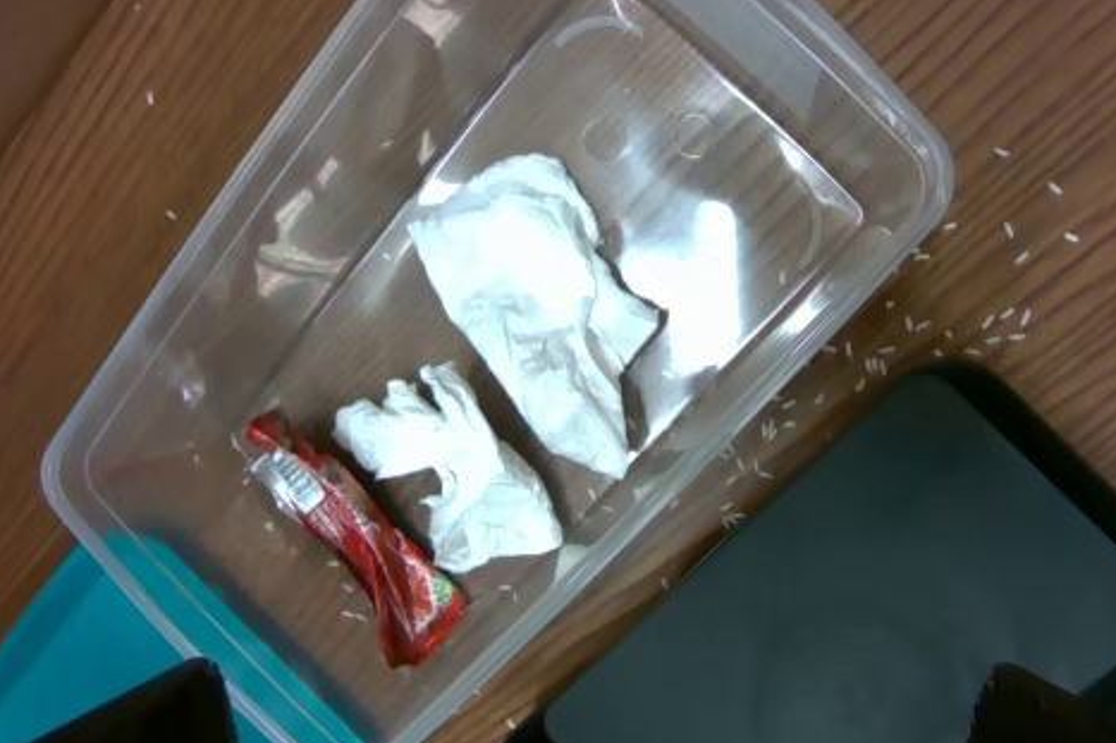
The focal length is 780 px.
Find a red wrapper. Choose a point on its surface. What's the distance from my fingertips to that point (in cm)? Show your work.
Where the fingertips would meet: pixel (595, 704), depth ≈ 9.5 cm
Red wrapper: pixel (321, 495), depth ≈ 36.6 cm
Forward = object depth - fingertip depth = 36.6 - 9.5 = 27.1 cm
Right of the fingertips ≈ -13.0 cm
Down from the fingertips ≈ 0.1 cm
Distance = sqrt(forward^2 + right^2 + down^2) = sqrt(27.1^2 + (-13.0)^2 + 0.1^2) = 30.1 cm
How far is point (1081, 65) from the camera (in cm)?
29.5
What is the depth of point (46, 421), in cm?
42.6
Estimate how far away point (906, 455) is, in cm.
32.4
